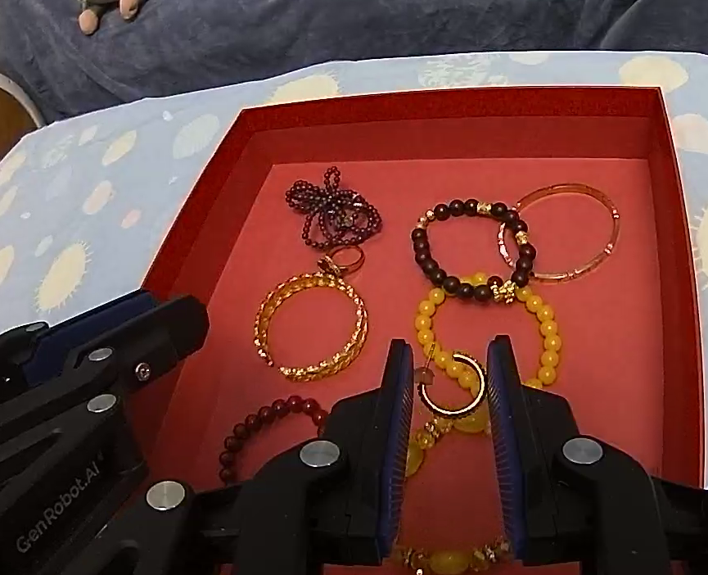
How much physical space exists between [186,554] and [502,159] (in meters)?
0.253

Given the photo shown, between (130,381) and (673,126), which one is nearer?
(130,381)

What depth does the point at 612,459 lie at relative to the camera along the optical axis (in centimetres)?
7.0

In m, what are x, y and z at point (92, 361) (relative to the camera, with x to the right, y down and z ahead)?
(-0.067, 0.020, 0.115)

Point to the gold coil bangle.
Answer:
(312, 328)

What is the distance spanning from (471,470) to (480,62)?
0.883 ft

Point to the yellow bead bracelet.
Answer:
(543, 316)

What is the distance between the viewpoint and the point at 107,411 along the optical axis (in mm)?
92

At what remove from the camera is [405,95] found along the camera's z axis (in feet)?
0.827

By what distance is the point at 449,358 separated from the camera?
0.700 ft

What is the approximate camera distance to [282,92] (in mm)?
379

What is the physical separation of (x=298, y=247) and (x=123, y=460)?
0.667ft

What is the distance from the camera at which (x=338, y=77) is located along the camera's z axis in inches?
14.40

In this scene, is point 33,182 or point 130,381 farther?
point 33,182

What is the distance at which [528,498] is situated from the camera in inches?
2.75

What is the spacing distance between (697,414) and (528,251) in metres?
0.113

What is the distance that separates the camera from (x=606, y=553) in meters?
0.053

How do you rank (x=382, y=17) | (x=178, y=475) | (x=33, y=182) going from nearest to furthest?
(x=178, y=475) → (x=33, y=182) → (x=382, y=17)

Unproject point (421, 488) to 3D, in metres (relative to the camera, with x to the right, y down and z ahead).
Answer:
(0.024, 0.081, 0.191)
